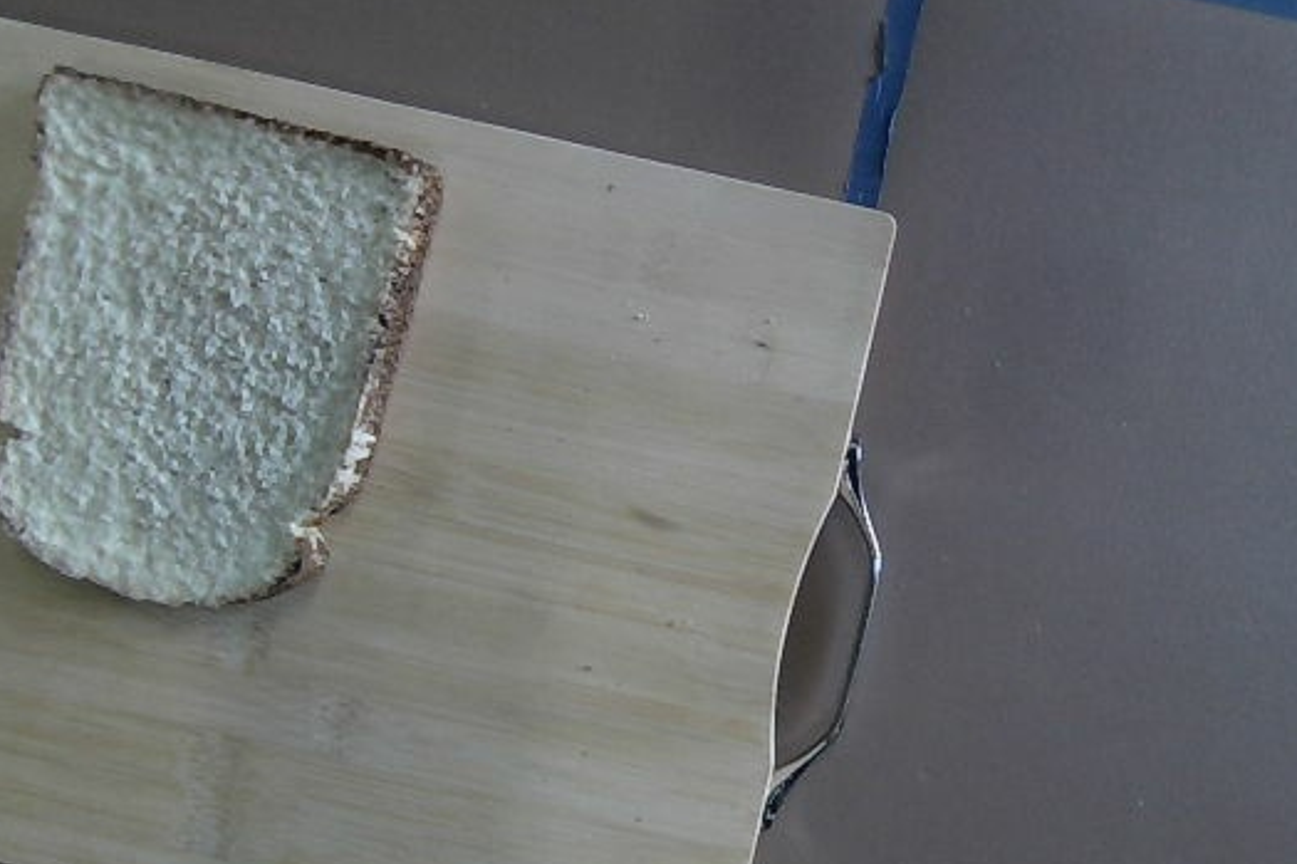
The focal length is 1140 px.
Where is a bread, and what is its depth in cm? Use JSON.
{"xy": [214, 295], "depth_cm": 32.5}
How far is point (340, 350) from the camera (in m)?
0.32
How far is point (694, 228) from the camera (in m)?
0.33
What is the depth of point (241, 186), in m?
0.32
